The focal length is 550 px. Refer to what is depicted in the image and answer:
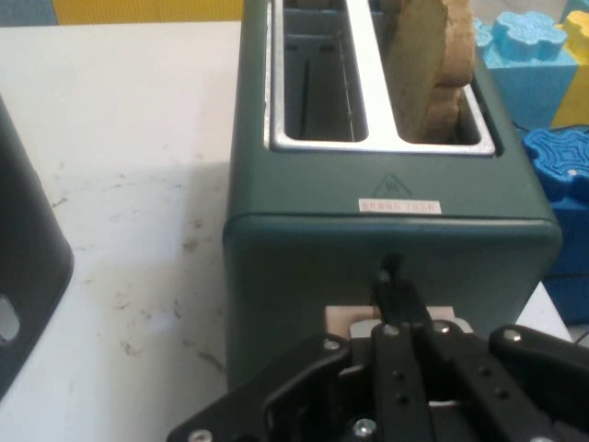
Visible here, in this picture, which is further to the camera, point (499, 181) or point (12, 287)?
point (12, 287)

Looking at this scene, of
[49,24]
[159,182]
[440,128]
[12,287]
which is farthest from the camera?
[49,24]

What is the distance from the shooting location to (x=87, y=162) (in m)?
0.44

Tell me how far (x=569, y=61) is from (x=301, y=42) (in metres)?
0.90

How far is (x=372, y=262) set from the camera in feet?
0.68

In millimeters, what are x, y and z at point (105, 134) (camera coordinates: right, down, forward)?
(-158, -71, 467)

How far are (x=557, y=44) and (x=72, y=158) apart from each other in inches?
36.55

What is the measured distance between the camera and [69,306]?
34.9 cm

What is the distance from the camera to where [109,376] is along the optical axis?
31.9cm

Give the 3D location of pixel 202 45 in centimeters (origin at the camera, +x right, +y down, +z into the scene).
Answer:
(-9.5, -17.8, 57.0)

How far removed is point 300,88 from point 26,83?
11.67 inches

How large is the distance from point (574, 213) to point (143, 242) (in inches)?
25.24

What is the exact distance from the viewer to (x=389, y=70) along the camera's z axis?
310 mm

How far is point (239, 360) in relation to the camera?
10.27 inches

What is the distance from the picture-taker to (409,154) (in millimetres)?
222

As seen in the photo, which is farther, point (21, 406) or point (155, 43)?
point (155, 43)

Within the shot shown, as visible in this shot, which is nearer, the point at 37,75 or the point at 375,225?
the point at 375,225

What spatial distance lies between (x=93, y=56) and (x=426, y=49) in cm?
39.2

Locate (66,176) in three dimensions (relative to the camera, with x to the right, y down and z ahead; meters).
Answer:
(-0.175, -0.034, 0.430)

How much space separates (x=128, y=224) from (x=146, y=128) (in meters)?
0.11

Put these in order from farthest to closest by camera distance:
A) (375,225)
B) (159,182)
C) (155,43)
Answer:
1. (155,43)
2. (159,182)
3. (375,225)

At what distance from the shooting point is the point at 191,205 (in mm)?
416

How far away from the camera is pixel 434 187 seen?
0.21 meters
